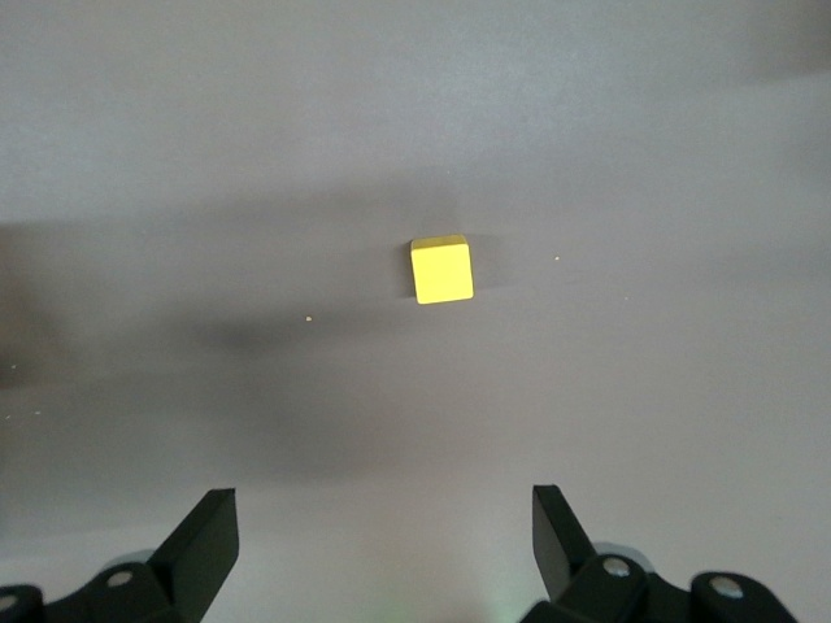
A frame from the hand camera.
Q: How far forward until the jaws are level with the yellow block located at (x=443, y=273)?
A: 28.1 centimeters in the pointing direction.
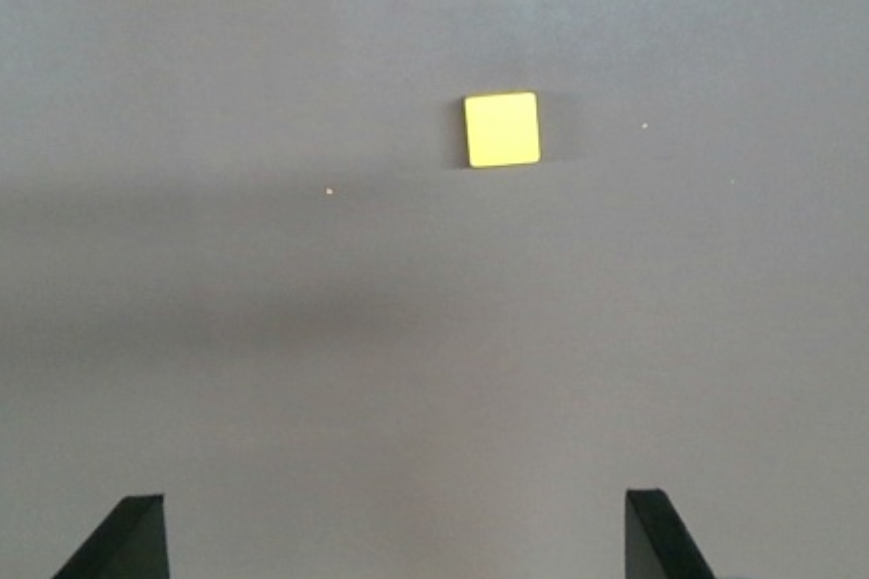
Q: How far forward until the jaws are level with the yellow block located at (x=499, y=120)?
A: 40.3 centimeters in the pointing direction.
